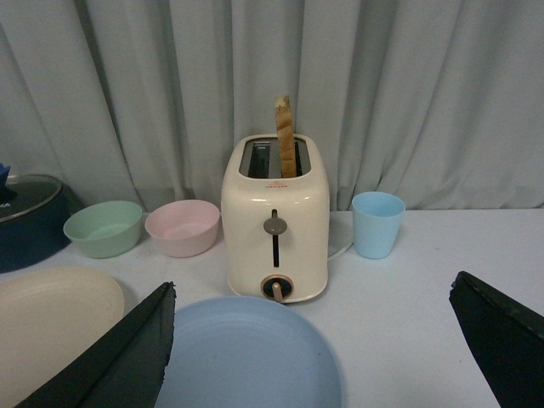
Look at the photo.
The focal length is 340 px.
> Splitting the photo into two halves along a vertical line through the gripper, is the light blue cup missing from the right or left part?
left
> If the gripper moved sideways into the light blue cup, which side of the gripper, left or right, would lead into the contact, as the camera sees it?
right
